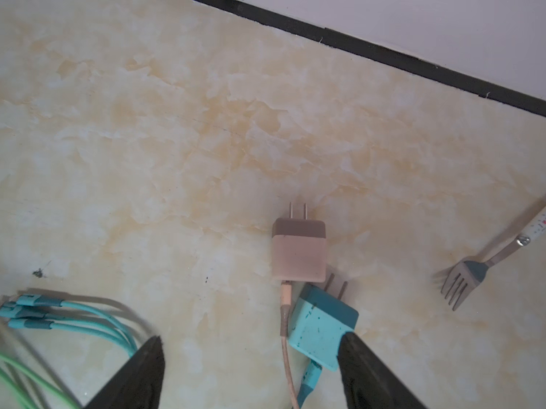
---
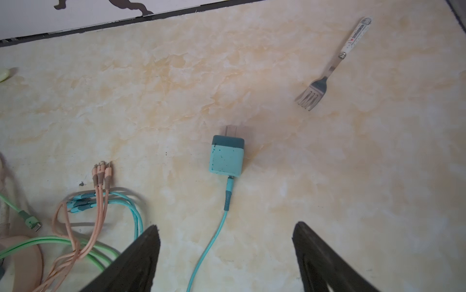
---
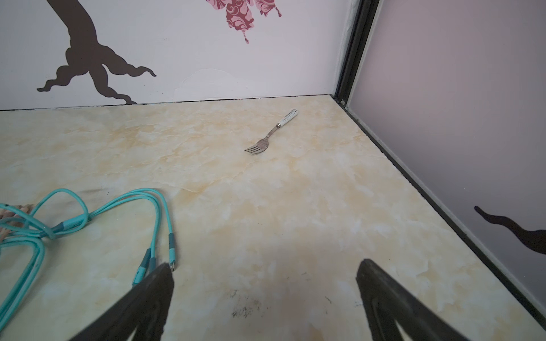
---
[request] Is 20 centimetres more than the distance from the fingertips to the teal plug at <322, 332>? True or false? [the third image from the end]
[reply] true
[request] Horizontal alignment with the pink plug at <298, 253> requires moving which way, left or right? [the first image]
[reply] right
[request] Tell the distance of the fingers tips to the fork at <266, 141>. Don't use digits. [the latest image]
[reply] twenty-seven centimetres
